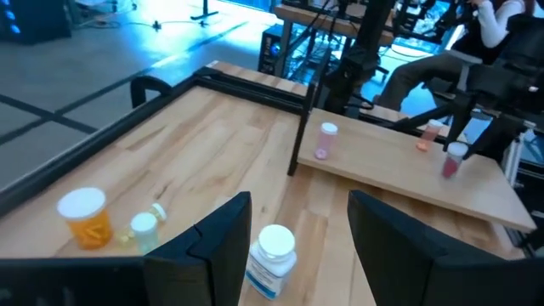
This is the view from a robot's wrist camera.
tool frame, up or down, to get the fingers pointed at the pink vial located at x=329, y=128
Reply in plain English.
For pointing at the pink vial located at x=329, y=128, the required vertical shift in the tool frame is down.
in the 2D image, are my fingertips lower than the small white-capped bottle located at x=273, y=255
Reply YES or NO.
NO.
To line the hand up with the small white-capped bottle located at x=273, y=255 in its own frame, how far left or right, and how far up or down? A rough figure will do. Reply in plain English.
Aligning the claw with the small white-capped bottle located at x=273, y=255 in the gripper's own frame takes 1 centimetre left and 13 centimetres down.
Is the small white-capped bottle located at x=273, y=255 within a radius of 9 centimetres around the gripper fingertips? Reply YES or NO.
NO
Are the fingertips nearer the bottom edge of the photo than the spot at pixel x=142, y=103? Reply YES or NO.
YES.
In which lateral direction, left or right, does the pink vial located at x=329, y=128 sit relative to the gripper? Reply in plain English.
To reach the pink vial located at x=329, y=128, the hand has to go right.
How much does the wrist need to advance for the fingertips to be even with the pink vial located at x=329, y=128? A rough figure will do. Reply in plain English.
The along-axis distance from the fingertips to the pink vial located at x=329, y=128 works out to 34 centimetres.
